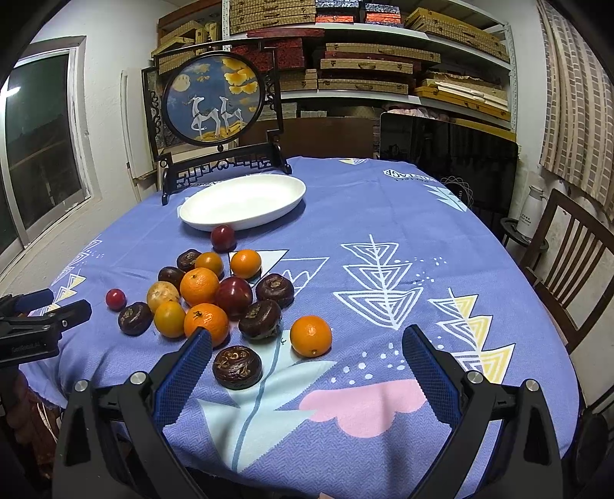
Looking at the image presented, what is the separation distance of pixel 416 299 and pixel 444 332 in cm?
5.4

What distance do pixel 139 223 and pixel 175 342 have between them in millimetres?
408

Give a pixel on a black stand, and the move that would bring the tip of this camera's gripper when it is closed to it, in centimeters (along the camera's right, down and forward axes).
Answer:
(215, 103), offset (-27.1, -49.5, 40.2)

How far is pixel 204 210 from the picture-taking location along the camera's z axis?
46.1cm

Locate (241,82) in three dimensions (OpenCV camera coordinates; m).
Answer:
(-0.198, -0.524, 0.524)

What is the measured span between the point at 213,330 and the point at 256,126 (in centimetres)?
140.9

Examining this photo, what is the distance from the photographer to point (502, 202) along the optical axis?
3.772 feet

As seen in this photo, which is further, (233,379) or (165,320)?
(165,320)

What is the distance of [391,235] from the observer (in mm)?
361

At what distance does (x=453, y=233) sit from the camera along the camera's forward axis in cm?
34.9

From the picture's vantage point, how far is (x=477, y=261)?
28.4cm

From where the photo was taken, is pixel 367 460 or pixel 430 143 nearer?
pixel 367 460

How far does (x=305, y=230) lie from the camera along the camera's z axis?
382 millimetres

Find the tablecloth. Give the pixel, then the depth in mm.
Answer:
[384,215], 417 mm

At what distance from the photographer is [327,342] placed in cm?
18.6

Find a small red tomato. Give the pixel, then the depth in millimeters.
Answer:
(115,298), 231 millimeters

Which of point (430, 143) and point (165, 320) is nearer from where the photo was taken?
point (165, 320)

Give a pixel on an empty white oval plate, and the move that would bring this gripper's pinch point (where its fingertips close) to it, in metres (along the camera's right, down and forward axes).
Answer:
[243,202], offset (-0.144, -0.166, 0.359)

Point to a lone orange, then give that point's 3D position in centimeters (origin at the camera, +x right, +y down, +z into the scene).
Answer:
(311, 335), at (0.1, 5.9, 18.4)

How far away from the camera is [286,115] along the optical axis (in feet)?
4.09

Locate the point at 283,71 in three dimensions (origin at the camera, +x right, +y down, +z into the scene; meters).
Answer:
(-0.147, -1.099, 1.039)

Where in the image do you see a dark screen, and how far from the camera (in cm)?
[448, 153], 110.5 cm

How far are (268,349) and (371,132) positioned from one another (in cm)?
135.8
